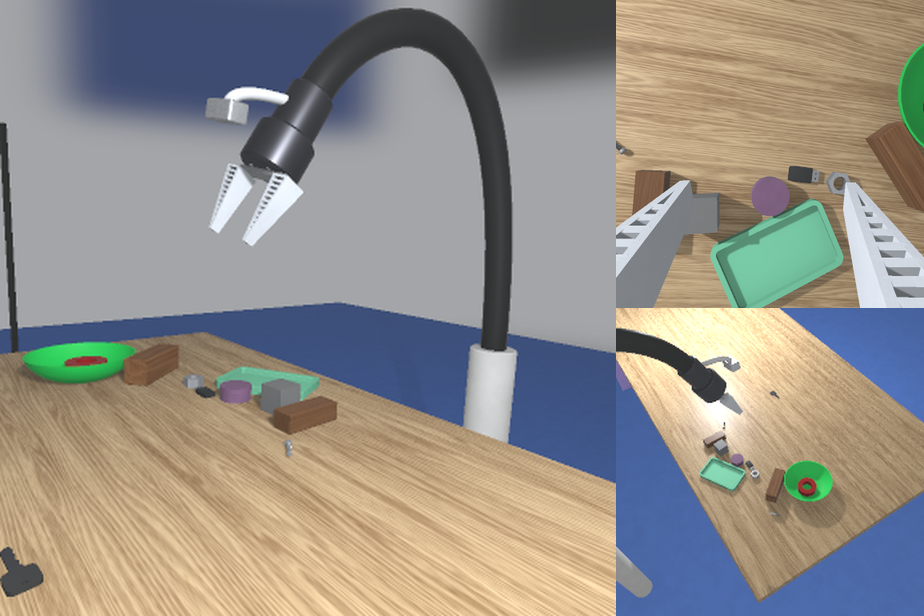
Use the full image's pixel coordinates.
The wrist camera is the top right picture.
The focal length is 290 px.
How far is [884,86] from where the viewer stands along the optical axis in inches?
14.73

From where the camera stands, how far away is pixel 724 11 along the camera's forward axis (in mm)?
352

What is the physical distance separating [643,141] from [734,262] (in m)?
0.17

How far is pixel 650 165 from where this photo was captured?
34.5cm

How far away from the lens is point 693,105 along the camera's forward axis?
0.35 meters

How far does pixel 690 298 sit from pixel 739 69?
274mm

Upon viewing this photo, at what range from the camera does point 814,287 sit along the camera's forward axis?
365 mm

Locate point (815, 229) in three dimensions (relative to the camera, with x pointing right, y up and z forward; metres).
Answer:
(0.057, -0.093, 0.362)

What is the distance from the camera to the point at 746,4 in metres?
0.35

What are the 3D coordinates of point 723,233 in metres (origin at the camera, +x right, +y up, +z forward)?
(-0.054, -0.094, 0.353)

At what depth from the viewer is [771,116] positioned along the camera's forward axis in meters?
0.36

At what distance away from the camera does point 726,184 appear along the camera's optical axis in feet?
1.16
